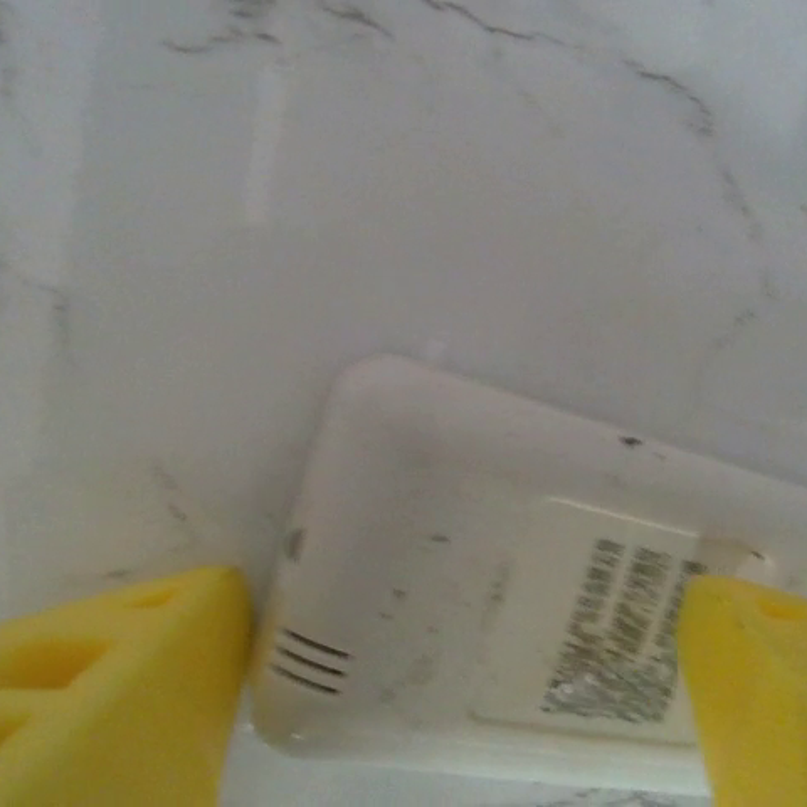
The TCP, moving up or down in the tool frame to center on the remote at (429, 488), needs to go 0.9 inches up.
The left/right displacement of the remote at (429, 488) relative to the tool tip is 0.2 inches to the left.
